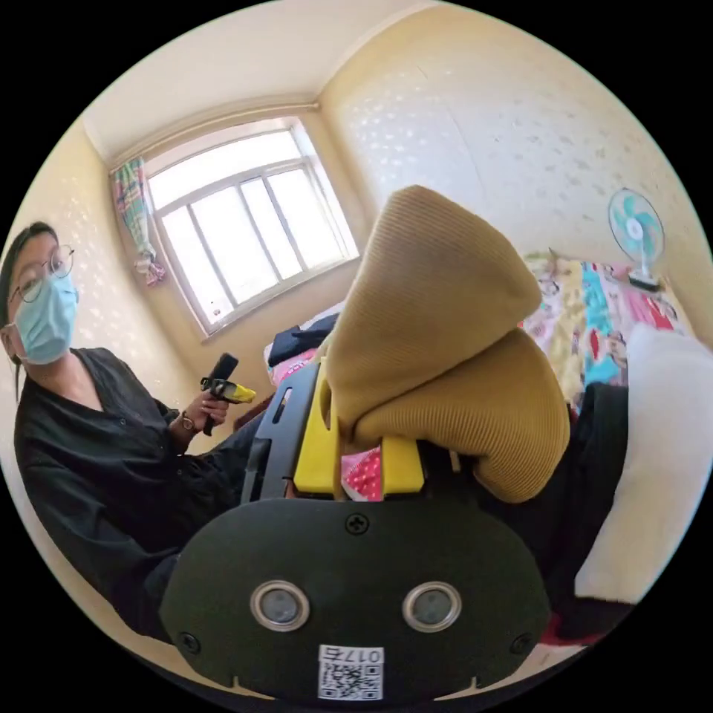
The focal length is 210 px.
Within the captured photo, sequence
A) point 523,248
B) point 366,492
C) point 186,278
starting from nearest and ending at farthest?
point 366,492
point 523,248
point 186,278

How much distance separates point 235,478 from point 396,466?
702 mm

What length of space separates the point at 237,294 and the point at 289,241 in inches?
32.08

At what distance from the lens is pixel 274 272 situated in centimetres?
202.5

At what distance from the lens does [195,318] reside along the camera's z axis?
1.598m

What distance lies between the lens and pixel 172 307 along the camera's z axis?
144.2 cm

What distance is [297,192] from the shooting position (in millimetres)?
1904

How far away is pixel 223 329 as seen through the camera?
5.785 ft

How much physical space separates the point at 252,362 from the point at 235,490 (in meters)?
1.680

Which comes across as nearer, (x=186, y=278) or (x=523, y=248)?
(x=523, y=248)

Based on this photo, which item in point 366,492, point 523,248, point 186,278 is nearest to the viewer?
point 366,492

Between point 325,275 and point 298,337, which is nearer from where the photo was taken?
point 298,337

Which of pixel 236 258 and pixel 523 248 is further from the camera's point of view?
pixel 236 258

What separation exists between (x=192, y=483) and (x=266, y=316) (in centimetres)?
181.6

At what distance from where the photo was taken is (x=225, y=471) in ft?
1.793

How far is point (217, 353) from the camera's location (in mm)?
1764

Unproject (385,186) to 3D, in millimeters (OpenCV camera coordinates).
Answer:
(301, -1856, 1702)

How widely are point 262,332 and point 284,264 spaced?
0.812 metres

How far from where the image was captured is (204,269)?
162.8 cm

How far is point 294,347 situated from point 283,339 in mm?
208

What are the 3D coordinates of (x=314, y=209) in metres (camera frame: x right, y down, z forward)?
(-0.502, -1.852, 2.071)

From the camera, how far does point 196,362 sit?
1.684 m

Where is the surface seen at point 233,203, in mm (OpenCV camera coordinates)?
(-1307, -1712, 1585)
